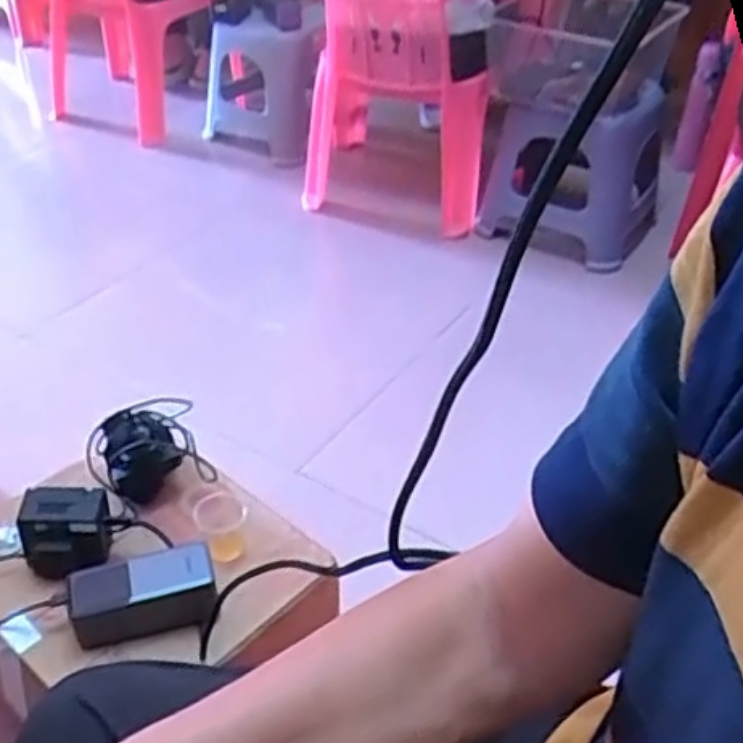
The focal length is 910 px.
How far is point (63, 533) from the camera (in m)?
0.84
